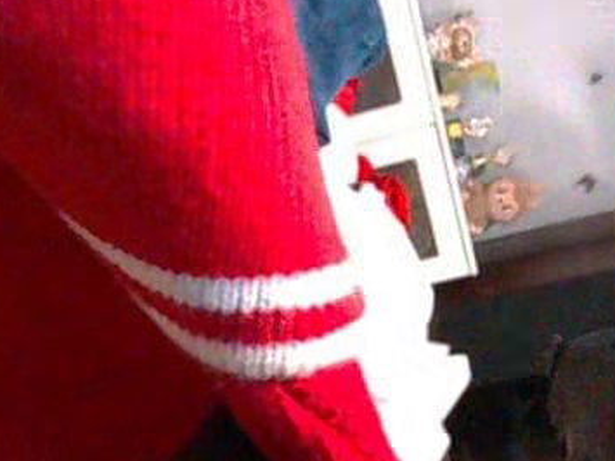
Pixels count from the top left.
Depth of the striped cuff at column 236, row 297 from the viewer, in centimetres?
6.2 centimeters

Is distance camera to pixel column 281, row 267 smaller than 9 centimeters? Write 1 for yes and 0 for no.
1

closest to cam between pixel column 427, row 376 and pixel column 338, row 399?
pixel column 338, row 399

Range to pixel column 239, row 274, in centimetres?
6.2 centimeters

